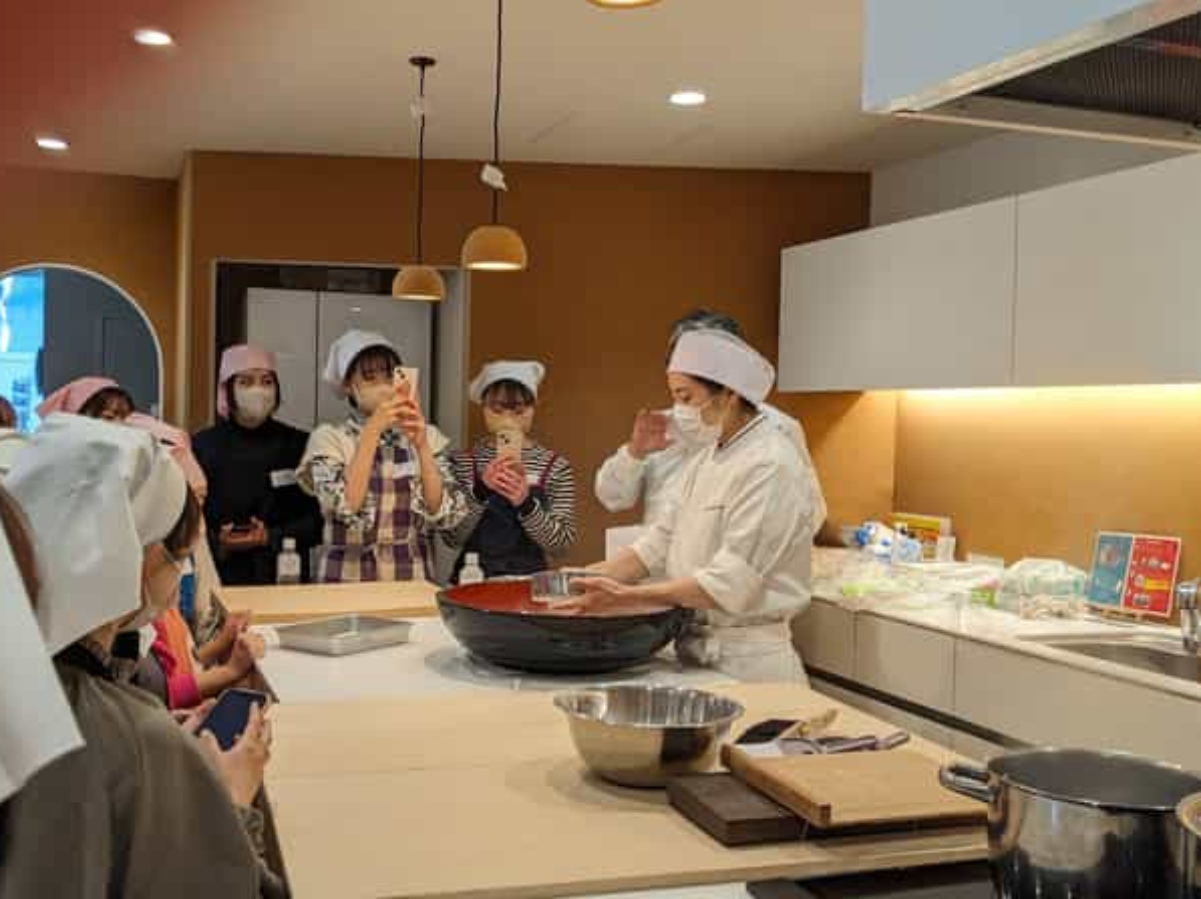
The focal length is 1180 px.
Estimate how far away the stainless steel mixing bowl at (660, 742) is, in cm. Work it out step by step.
Opposite edges: (557, 707), (743, 707)
Actual size ≈ 23.7 cm
Apparent size = 743 - 557 = 186 px
Depth = focal length × actual size / apparent size = 1180 × 23.7 / 186 = 150.4 cm
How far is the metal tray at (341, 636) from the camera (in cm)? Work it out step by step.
Opposite edges: (274, 645), (411, 624)
Actual size ≈ 29.8 cm
Apparent size = √((411 - 274)² + (645 - 624)²) = 139 px
Depth = focal length × actual size / apparent size = 1180 × 29.8 / 139 = 253.0 cm
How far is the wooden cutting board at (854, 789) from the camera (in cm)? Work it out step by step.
Opposite edges: (722, 752), (986, 813)
Actual size ≈ 31.5 cm
Apparent size = √((986 - 722)² + (813 - 752)²) = 271 px
Depth = focal length × actual size / apparent size = 1180 × 31.5 / 271 = 137.2 cm
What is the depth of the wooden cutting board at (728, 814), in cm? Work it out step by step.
Opposite edges: (679, 776), (786, 842)
Actual size ≈ 14.4 cm
Apparent size = √((786 - 679)² + (842 - 776)²) = 126 px
Depth = focal length × actual size / apparent size = 1180 × 14.4 / 126 = 134.9 cm
